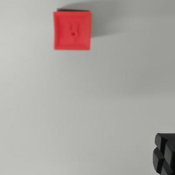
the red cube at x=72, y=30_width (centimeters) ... 5.3
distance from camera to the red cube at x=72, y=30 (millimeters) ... 329
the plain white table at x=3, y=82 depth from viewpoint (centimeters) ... 46.0
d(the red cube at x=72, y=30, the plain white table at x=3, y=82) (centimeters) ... 20.6
